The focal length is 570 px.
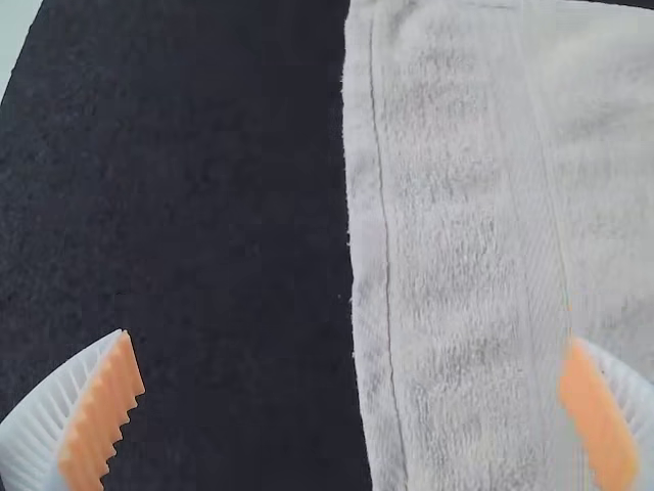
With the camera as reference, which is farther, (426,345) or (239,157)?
(239,157)

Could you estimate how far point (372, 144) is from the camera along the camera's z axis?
237 mm

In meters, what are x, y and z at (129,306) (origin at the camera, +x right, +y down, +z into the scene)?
(-0.093, 0.021, 0.218)

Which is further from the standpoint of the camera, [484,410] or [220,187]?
[220,187]

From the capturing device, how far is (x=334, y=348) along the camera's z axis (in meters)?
0.211

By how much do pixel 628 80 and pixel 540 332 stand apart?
14.7 centimetres

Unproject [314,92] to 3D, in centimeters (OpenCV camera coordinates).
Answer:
(-1.7, -7.4, 24.8)

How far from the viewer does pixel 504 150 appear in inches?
9.24

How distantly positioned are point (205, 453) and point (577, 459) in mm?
144

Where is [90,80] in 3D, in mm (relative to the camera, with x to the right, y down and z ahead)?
(-141, -94, 258)

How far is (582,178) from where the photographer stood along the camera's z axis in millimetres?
229

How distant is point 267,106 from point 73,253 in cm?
11.1

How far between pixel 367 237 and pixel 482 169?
0.058 m

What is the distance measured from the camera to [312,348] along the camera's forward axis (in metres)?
0.211

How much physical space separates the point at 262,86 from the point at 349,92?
0.136 feet

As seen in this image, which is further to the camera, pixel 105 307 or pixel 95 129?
pixel 95 129

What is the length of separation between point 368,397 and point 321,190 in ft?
0.282

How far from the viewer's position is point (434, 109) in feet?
0.796

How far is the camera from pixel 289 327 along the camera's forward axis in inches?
8.41

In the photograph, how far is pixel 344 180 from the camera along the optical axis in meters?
0.233

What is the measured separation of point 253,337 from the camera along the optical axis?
0.698 feet

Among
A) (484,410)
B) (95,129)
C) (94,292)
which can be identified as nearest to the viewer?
(484,410)

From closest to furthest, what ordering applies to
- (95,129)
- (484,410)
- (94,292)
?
1. (484,410)
2. (94,292)
3. (95,129)
